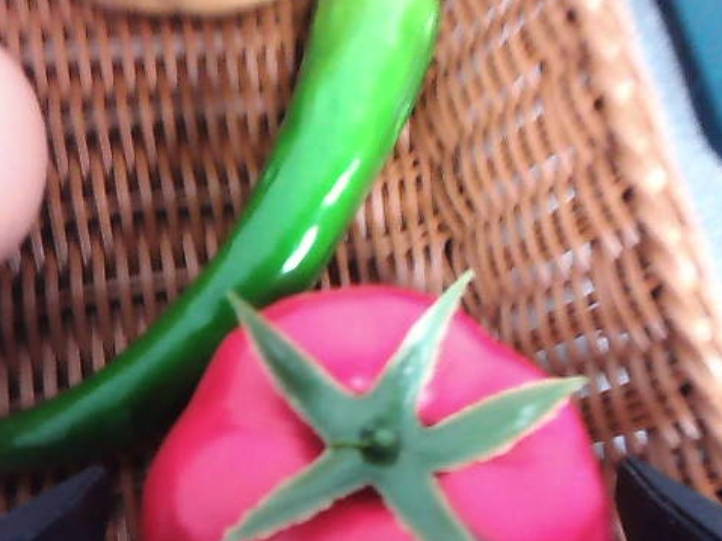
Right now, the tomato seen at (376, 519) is 0.03m from the gripper tips.
